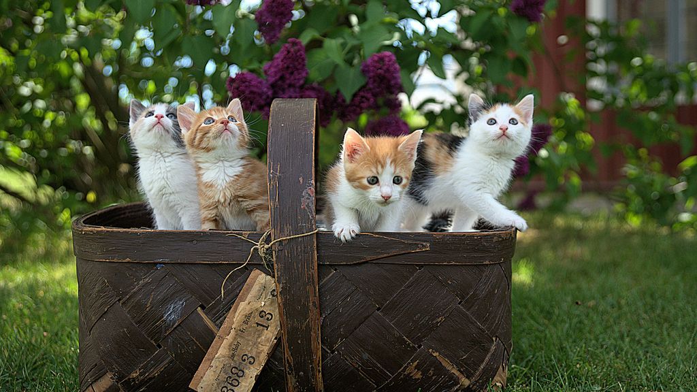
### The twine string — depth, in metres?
0.895

